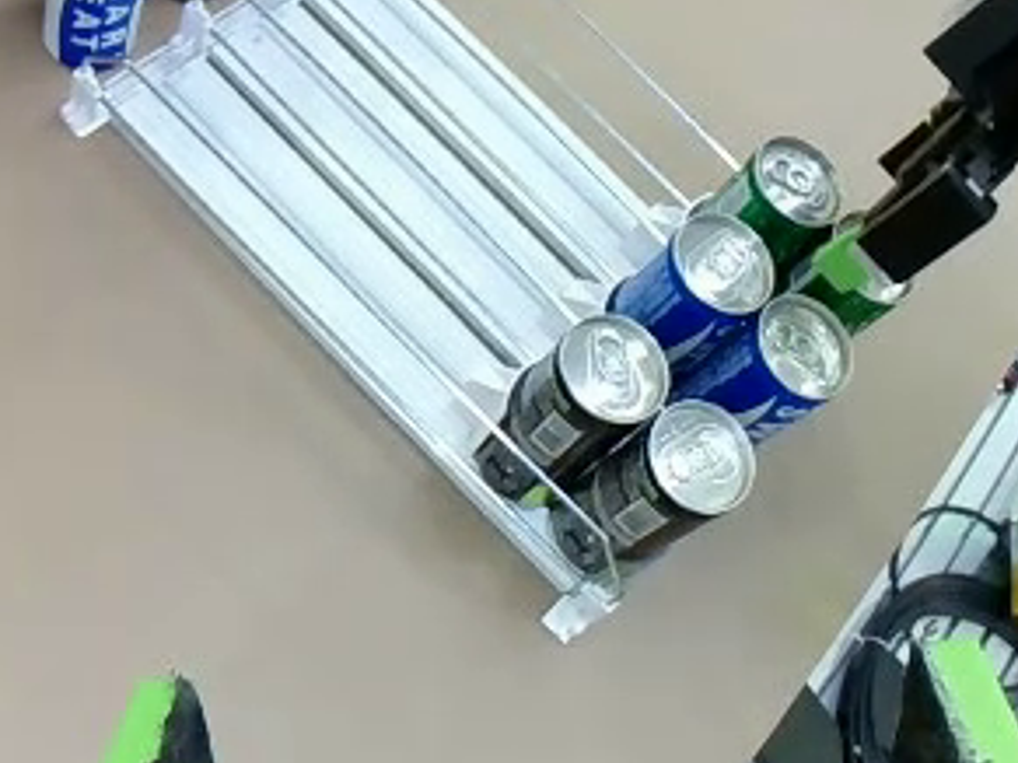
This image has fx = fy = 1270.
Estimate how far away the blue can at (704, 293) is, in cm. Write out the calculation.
Physical span ≈ 4.7 cm
Endpoints: (663, 252), (737, 326)
Span in pixels = √((737 − 663)² + (326 − 252)²) = 105 px
Depth = focal length × physical span ÷ span in pixels = 1270 × 4.7 ÷ 105 = 56.8 cm
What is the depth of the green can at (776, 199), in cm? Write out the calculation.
Physical span ≈ 5.4 cm
Endpoints: (742, 163), (818, 245)
Span in pixels = √((818 − 742)² + (245 − 163)²) = 112 px
Depth = focal length × physical span ÷ span in pixels = 1270 × 5.4 ÷ 112 = 61.2 cm
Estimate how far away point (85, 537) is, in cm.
56.3
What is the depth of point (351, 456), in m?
0.62
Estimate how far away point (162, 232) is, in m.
0.64
